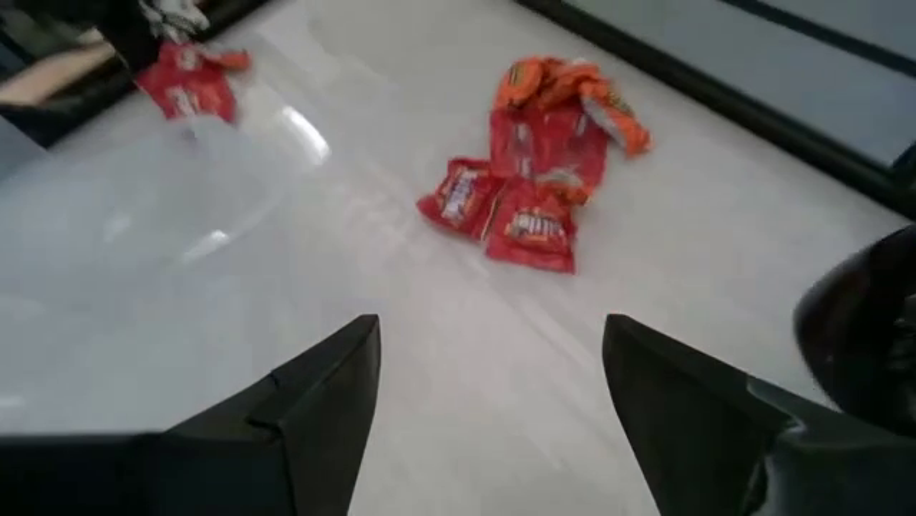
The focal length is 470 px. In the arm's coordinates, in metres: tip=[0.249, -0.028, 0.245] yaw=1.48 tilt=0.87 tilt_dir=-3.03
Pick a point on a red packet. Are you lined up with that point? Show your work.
Red packet: pixel (455, 207)
Spot straight below the gripper: (552, 446)
Error right in the image ≈ -0.066 m
Error up in the image ≈ 0.193 m
Image right, in the arm's axes = (cos(yaw), sin(yaw)) = (cos(1.48), sin(1.48)) = (0.091, 0.996)
Image up, in the arm's axes = (-sin(yaw), cos(yaw)) = (-0.996, 0.091)
Move = error right × image right + error up × image up = -0.066 × (0.091, 0.996) + 0.193 × (-0.996, 0.091) = (-0.198, -0.048) m
Goal = tip + move = (0.249, -0.028) + (-0.198, -0.048) = (0.051, -0.076) m
Length of the move = √((-0.198)² + (-0.048)²) = 0.204 m
Lined up (within 0.02 m)? 0.204 ≥ 0.02, so no
